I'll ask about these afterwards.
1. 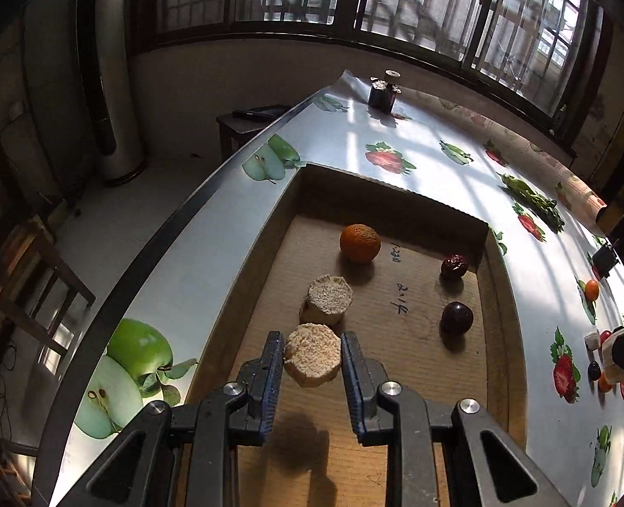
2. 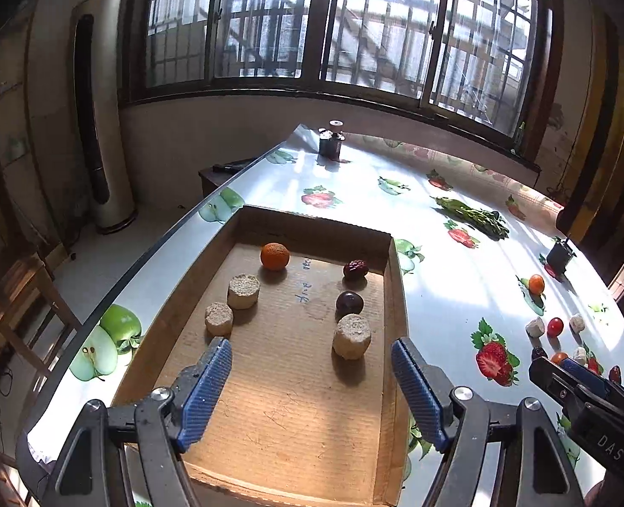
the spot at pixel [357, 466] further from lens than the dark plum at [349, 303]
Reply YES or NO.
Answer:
NO
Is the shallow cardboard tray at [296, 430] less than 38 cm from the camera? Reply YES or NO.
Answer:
YES
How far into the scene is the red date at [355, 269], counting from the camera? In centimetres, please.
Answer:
28.7 cm
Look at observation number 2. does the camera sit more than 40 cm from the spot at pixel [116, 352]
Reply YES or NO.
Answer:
NO
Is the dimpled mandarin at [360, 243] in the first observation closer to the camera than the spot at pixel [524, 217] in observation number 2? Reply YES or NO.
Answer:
YES
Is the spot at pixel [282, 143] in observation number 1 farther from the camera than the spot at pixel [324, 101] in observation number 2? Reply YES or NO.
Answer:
NO
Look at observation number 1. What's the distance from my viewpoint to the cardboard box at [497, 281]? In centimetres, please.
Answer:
19.2 cm
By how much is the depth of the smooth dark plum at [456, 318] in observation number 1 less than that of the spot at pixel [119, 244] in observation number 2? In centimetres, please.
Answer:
121.3 cm
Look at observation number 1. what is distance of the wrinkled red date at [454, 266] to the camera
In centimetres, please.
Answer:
20.4 cm
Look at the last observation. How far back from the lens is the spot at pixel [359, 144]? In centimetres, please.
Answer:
67.1 cm
